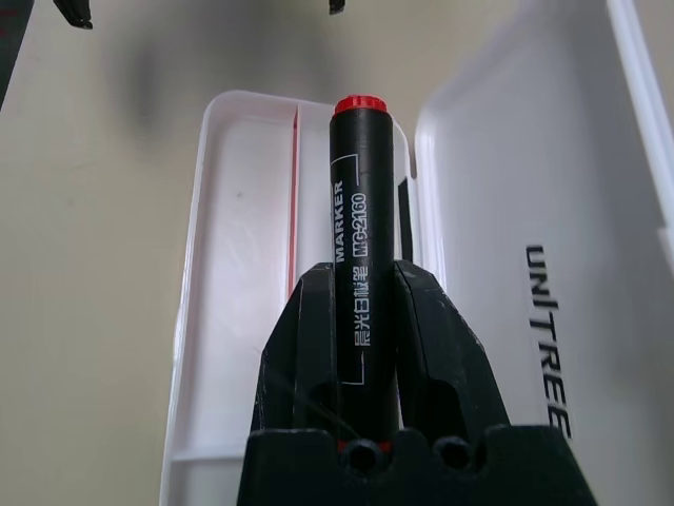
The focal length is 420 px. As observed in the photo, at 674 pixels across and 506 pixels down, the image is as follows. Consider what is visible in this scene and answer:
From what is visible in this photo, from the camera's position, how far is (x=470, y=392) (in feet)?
0.24

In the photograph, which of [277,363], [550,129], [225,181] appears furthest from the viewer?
[225,181]

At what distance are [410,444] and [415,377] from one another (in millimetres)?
23

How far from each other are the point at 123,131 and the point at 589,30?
0.16 m

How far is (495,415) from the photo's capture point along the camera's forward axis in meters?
0.07

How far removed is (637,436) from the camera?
8.8 cm

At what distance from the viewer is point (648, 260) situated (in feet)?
0.29

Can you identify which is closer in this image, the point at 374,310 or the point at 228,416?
the point at 374,310

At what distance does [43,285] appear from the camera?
0.14 m

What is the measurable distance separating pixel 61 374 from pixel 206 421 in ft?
0.16

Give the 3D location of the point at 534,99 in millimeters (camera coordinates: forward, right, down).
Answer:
(125, 62, -46)

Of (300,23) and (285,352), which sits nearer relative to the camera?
(285,352)

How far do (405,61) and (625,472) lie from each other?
18.9 cm

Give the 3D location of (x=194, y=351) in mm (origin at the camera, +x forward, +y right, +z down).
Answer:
(143, -47, 34)

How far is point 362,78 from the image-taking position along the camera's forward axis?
200 millimetres

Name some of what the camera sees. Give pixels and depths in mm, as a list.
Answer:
- marker [360, 242]: 104 mm

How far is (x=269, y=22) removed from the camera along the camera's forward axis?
0.20m

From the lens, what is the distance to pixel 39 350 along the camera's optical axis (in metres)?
0.14
